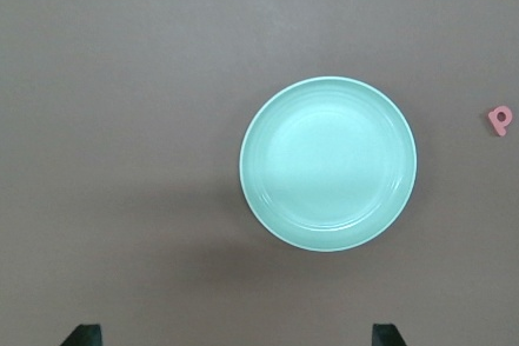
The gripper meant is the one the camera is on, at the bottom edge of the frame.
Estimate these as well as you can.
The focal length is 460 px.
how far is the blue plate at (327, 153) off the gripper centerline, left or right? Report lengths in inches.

3.1 in to the right to line up with the blue plate at (327, 153).

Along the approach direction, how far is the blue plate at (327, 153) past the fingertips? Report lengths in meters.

That'd be 0.365 m.

